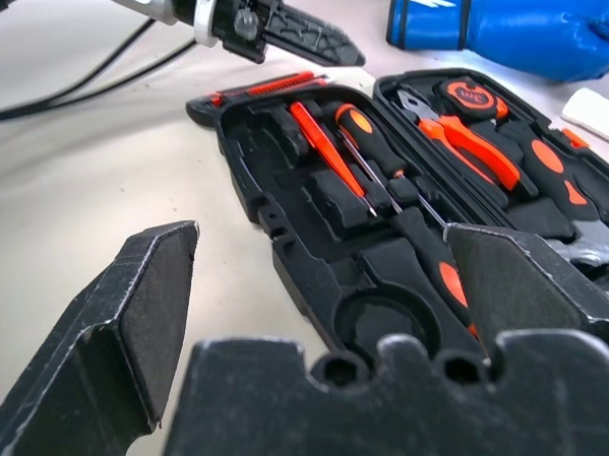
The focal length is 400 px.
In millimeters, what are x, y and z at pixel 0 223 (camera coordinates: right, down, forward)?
(-173, -2, 224)

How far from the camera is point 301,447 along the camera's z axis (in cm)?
4.3

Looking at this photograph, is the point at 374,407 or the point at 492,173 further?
the point at 492,173

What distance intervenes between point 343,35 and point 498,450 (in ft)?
0.875

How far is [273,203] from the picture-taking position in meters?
0.238

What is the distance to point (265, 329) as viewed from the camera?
208 millimetres

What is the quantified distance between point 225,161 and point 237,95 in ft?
0.192

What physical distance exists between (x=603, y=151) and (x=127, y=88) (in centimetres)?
40.9

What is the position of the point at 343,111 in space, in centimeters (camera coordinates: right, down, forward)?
(2.9, -8.9, 30.8)

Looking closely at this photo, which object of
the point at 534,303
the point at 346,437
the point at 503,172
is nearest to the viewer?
the point at 346,437

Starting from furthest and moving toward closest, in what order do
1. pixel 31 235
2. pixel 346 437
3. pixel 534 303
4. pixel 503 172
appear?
1. pixel 503 172
2. pixel 31 235
3. pixel 534 303
4. pixel 346 437

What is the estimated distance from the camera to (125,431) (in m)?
0.063

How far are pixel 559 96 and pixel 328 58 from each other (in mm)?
288

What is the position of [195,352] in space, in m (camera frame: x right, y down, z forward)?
(-0.014, 0.016, 0.052)

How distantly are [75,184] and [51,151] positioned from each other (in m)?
0.036

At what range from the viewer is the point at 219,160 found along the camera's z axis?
0.915ft

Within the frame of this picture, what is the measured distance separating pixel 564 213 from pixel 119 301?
0.976 ft

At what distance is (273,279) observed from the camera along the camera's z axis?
0.228 meters

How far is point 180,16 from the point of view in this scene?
25.7 cm

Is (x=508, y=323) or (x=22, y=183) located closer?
(x=508, y=323)

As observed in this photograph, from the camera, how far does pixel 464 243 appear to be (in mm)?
95

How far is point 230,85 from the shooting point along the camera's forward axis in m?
0.336

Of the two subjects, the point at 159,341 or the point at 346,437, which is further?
the point at 159,341
